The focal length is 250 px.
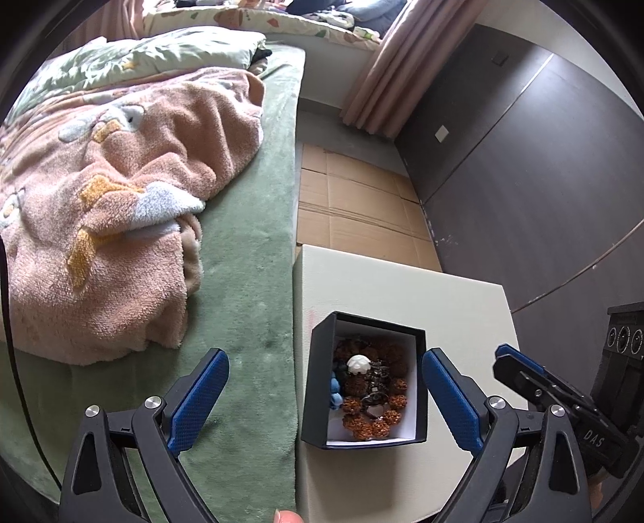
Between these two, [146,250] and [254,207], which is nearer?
[146,250]

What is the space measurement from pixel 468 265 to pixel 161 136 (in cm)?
107.6

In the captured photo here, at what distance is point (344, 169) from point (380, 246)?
0.481 m

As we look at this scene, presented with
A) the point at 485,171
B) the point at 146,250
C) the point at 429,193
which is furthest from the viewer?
the point at 429,193

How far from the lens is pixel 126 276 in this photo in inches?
6.05

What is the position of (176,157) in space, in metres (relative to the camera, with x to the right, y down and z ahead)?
(-0.170, -0.141, 0.224)

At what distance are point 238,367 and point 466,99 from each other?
4.889ft

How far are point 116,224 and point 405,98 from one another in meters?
1.665

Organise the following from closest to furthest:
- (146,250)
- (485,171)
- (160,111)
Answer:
(146,250)
(160,111)
(485,171)

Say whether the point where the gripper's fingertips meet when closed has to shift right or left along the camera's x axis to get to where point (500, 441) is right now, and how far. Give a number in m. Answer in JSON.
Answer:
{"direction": "right", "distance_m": 0.051}

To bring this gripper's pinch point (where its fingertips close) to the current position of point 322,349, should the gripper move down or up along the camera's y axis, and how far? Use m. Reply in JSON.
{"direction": "down", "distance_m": 0.025}

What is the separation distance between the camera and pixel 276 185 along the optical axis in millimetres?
341

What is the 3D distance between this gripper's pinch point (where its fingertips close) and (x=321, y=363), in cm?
7.7

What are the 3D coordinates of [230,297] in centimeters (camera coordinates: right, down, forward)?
(-9.5, 1.8, 23.9)

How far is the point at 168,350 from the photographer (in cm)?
19.1

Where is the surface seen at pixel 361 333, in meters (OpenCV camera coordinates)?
(0.036, 0.052, 0.233)

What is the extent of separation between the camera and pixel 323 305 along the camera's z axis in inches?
10.80

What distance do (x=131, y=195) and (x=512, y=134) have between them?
3.918 feet

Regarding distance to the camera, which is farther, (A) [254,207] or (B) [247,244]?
(A) [254,207]

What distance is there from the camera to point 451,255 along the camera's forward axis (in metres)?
1.022

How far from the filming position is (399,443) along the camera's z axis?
17.0cm

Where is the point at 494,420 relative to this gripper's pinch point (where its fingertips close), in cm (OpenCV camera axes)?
(5.5, 1.1, -7.4)

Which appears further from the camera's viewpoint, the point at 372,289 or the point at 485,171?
the point at 485,171

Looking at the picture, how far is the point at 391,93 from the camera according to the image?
1.128 meters

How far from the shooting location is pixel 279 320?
25.1 cm

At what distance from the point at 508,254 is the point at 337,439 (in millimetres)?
881

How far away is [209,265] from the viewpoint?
0.804ft
